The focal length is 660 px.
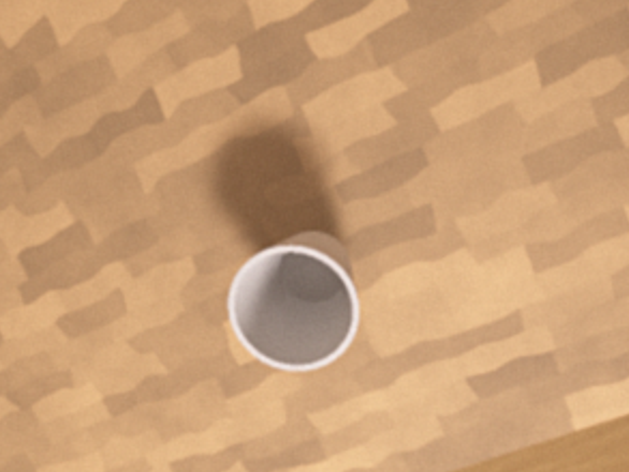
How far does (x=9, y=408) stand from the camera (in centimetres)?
52.1

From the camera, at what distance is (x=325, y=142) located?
1.435 feet

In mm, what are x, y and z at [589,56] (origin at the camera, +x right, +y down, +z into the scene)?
(162, -105, 405)

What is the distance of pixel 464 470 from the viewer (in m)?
1.400

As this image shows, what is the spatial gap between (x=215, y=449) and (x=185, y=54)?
29.2cm

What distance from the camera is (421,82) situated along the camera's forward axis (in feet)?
1.381

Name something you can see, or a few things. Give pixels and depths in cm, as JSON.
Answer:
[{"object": "cup", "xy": [297, 303], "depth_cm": 45.4}]

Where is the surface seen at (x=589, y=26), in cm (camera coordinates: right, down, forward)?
(16.0, -12.2, 40.2)

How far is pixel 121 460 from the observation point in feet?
1.697

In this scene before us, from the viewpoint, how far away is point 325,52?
42.5cm

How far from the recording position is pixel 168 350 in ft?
1.603

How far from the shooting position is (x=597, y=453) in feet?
4.432
